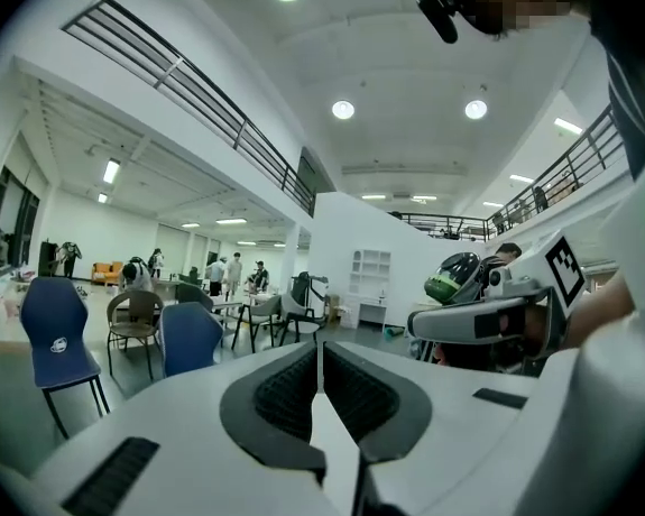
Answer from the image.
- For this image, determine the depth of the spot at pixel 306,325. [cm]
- 297.1 cm
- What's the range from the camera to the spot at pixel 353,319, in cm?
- 533.7 cm
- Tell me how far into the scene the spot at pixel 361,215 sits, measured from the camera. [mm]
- 6508 mm
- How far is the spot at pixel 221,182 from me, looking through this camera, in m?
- 4.050 m
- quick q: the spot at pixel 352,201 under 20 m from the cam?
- Yes
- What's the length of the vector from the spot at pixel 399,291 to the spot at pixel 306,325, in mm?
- 3892 mm
